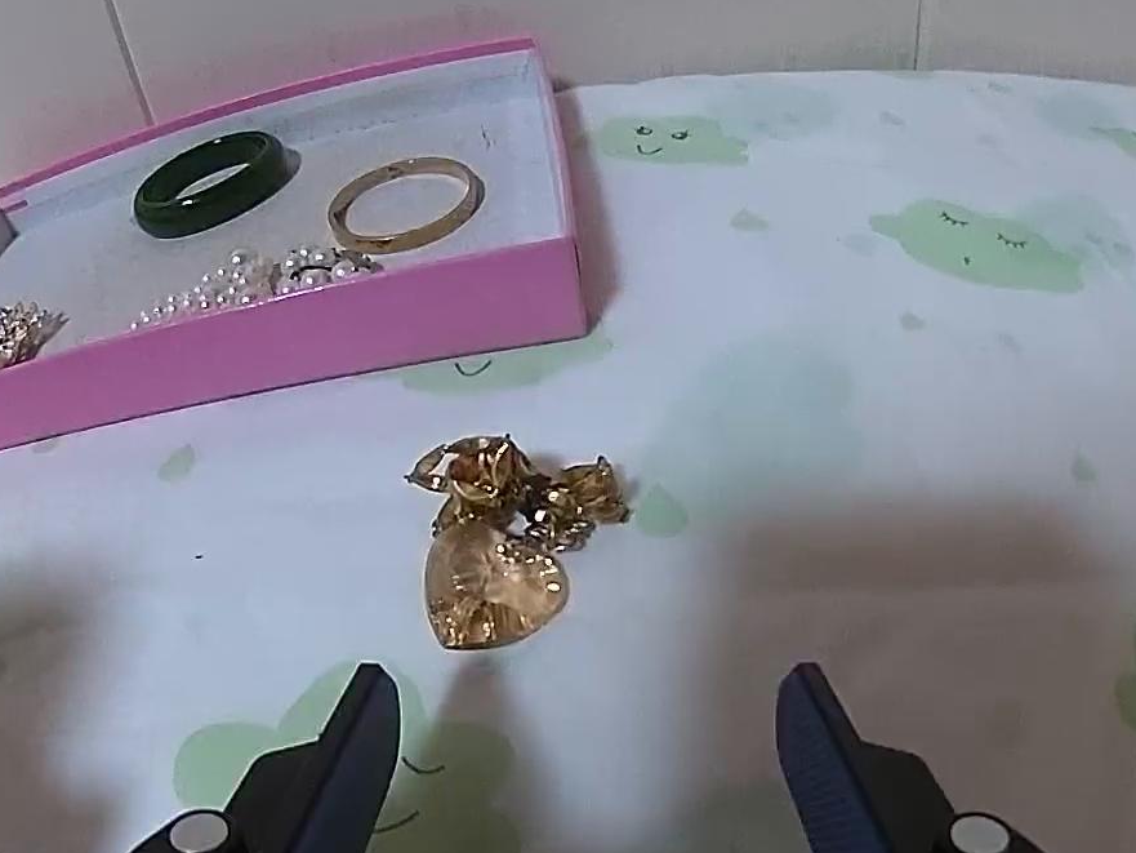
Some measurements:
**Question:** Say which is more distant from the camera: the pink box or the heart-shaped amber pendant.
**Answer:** pink box

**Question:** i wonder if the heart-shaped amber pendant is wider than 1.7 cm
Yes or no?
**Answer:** yes

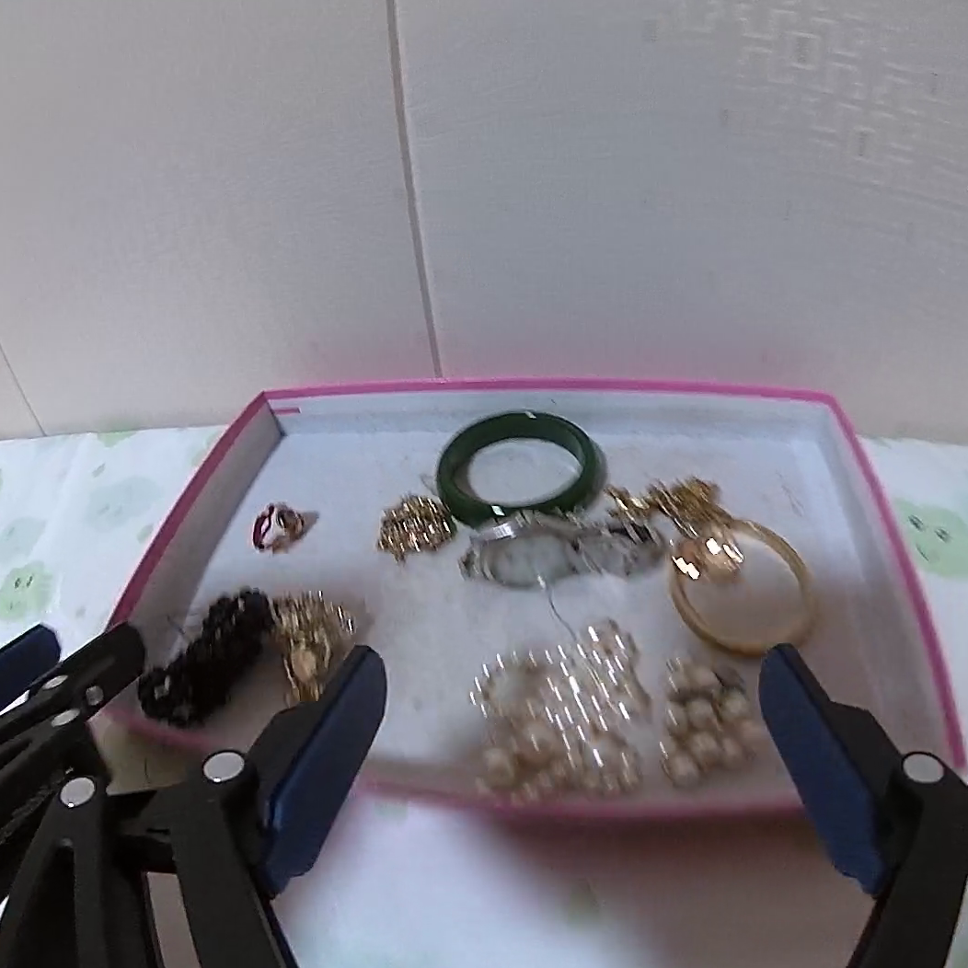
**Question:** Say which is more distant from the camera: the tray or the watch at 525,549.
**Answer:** tray

